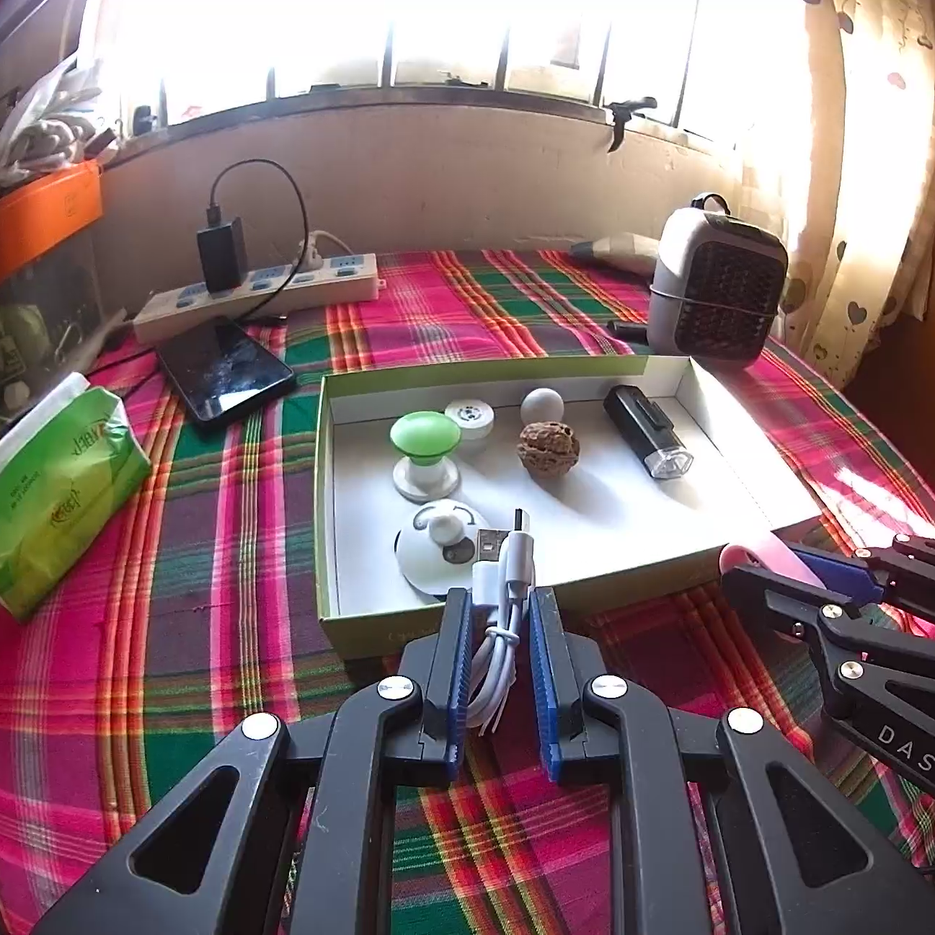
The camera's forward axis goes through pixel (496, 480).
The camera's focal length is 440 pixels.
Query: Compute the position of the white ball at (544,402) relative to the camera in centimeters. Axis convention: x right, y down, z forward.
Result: (2.6, -4.7, 24.3)
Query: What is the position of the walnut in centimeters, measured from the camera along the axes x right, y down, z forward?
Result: (2.5, -2.1, 21.7)
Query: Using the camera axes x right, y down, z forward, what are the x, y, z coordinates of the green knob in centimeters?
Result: (-3.6, -2.4, 20.1)
